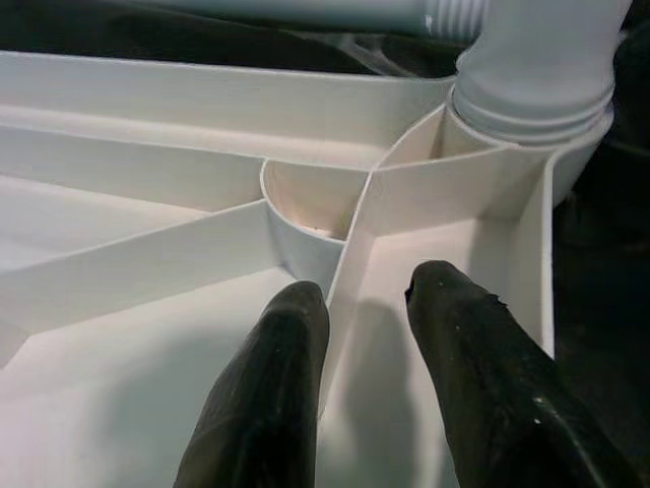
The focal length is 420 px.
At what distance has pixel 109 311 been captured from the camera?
0.183 meters

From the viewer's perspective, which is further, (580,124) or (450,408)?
(580,124)

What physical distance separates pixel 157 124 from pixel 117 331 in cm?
12.0

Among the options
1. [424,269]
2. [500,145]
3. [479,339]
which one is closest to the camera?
[479,339]

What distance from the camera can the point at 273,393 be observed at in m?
0.061

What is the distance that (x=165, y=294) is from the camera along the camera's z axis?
7.18 inches

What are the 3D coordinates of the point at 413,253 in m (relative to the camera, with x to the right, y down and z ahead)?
(0.033, 0.003, 0.164)

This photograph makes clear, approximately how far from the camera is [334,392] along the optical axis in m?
0.130

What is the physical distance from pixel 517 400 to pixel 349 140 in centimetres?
16.2

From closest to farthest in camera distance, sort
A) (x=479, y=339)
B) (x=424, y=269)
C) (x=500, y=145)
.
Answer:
(x=479, y=339)
(x=424, y=269)
(x=500, y=145)

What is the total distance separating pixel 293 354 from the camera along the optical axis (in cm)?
6.9

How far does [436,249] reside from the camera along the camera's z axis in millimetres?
165

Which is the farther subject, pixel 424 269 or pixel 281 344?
pixel 424 269

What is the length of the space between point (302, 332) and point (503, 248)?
111mm

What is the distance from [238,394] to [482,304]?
0.145ft

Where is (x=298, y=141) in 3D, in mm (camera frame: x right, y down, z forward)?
(-16, -53, 210)

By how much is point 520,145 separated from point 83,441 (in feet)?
0.593

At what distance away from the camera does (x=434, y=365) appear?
0.261 ft

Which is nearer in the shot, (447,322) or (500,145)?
(447,322)

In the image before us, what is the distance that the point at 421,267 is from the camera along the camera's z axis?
9.8cm

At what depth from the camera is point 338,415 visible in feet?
0.417

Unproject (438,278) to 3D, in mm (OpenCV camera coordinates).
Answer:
(24, 7, 90)
